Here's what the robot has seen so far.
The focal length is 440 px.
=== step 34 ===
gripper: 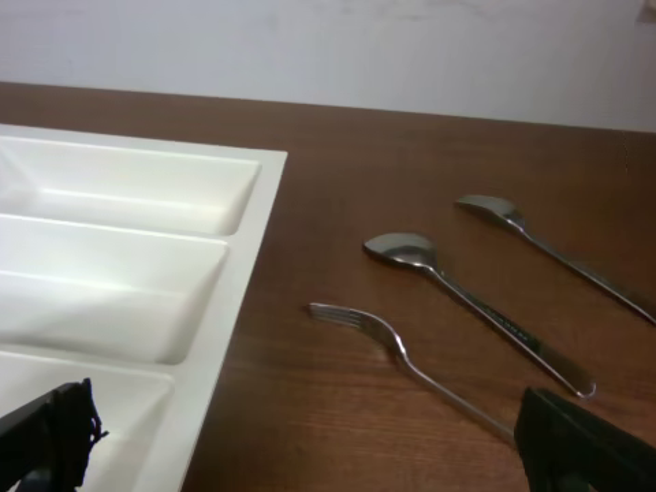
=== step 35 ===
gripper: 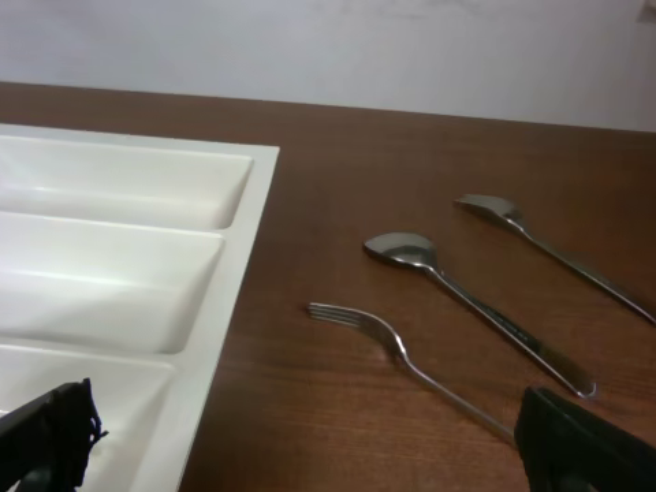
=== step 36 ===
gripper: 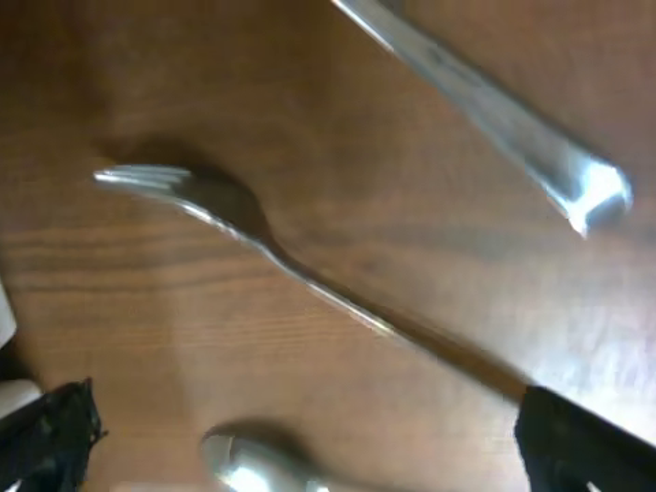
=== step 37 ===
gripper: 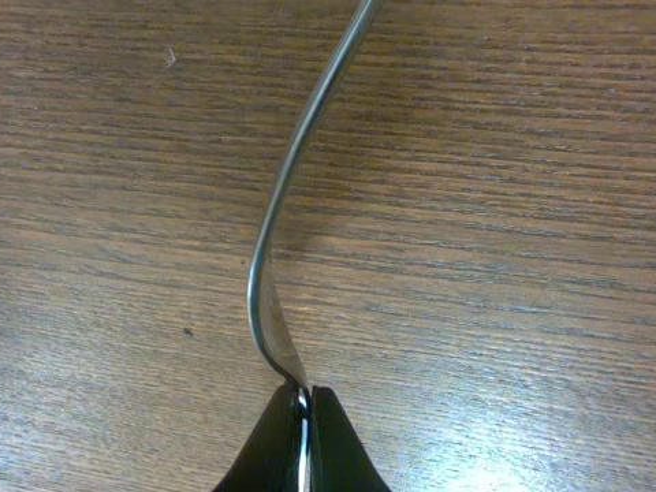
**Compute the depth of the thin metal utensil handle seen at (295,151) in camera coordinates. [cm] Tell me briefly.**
Around 12.3 cm.

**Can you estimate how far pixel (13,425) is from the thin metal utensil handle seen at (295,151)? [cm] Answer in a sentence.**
They're about 14.4 cm apart.

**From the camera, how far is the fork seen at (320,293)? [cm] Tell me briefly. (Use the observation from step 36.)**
17.4 cm.

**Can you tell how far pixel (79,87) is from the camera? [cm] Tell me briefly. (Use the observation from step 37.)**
Looks like 12.8 cm.

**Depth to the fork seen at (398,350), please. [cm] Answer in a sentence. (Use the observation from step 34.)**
The camera is 29.3 cm from the fork seen at (398,350).

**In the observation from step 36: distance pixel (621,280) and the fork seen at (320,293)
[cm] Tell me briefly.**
Best guess: 10.5 cm.

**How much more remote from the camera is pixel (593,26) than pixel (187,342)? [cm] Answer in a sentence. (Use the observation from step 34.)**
It's 24.0 cm deeper.

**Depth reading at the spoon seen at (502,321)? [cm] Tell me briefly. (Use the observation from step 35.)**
Roughly 31.7 cm from the viewpoint.

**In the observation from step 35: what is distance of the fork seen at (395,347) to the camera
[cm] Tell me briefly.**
Approximately 29.4 cm.

